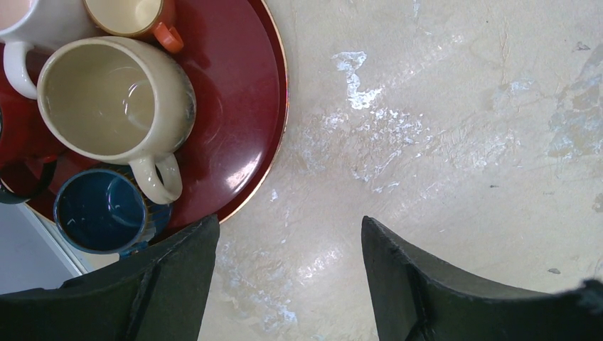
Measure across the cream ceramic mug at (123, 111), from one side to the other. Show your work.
True size ≈ 9.6 cm
Opposite edges: (94, 158), (162, 52)
Apparent size = √((162 - 94)² + (158 - 52)²) = 126 px
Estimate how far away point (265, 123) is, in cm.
30.4
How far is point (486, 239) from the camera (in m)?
0.332
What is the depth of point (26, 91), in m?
0.228
